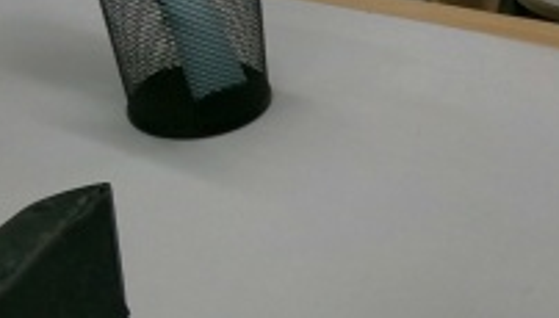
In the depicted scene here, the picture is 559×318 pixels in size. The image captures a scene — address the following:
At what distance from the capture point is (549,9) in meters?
1.807

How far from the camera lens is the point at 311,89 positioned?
0.359m

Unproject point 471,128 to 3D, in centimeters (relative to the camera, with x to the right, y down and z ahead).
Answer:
(10.2, -1.6, 31.0)

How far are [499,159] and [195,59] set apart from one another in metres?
0.157

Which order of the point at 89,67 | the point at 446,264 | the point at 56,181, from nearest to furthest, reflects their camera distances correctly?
the point at 446,264 → the point at 56,181 → the point at 89,67

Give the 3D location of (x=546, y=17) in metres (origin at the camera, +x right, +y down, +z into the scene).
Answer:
(0.860, -0.455, 1.858)

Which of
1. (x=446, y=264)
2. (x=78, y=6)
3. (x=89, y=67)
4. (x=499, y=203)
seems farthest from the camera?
(x=78, y=6)

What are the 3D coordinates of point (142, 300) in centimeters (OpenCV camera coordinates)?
(-5.0, 5.3, 23.1)

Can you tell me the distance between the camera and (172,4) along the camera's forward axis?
285 mm

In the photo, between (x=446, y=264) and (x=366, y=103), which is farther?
(x=366, y=103)

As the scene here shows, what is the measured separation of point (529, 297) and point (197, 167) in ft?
0.546

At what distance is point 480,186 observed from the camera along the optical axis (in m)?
0.270

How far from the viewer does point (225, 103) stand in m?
0.320

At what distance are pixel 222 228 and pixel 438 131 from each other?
0.127m

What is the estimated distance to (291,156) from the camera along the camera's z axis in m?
0.303

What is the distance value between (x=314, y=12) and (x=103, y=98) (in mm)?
177

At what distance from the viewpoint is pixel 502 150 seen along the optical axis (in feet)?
0.957

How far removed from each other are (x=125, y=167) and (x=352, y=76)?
0.148m

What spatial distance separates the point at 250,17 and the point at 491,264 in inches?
6.74

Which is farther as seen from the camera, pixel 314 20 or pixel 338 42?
pixel 314 20

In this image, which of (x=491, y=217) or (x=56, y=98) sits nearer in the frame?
(x=491, y=217)

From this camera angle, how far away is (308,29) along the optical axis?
438 millimetres

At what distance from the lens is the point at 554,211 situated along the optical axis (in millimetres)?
250
